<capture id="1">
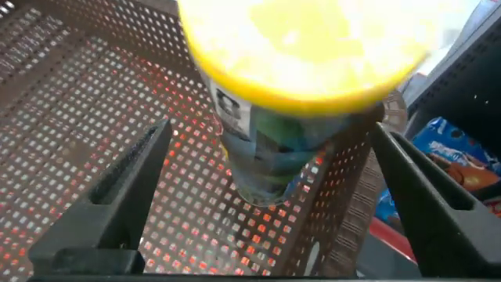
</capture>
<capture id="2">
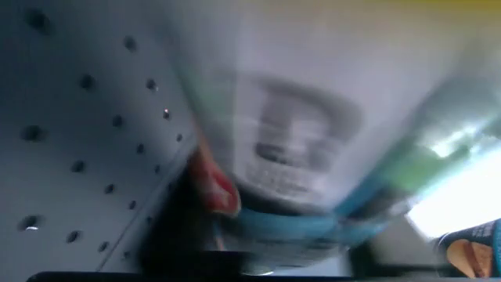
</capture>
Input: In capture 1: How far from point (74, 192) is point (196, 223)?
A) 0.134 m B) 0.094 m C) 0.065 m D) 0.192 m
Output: A
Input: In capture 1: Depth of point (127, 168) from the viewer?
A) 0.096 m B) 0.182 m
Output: A
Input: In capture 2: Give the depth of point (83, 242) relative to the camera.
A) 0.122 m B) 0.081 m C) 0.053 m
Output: A
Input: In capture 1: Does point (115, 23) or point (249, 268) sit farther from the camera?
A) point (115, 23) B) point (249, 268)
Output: A
